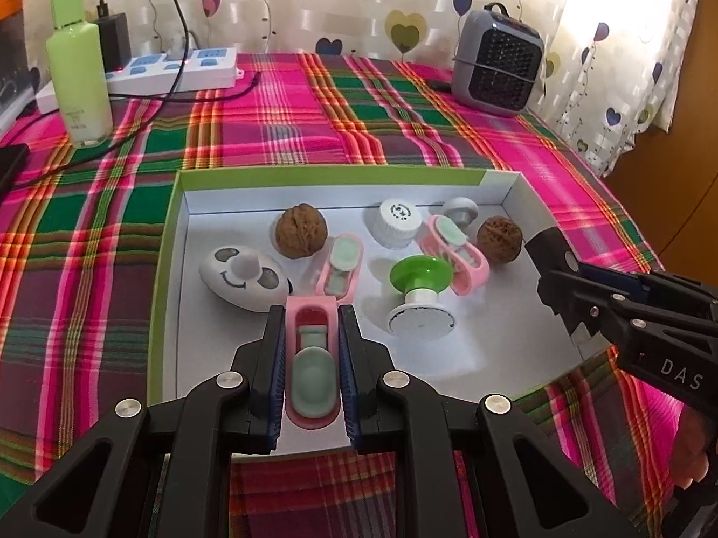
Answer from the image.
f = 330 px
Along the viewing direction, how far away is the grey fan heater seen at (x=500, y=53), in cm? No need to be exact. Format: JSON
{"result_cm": 30}
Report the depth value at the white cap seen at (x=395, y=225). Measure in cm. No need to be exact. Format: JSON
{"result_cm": 18}
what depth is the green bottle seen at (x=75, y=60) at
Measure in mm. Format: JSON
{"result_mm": 185}
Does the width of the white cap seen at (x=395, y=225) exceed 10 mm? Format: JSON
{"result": true}
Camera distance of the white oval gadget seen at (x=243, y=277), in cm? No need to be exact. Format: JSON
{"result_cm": 15}
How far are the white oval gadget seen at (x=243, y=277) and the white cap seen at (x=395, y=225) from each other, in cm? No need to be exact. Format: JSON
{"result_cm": 9}
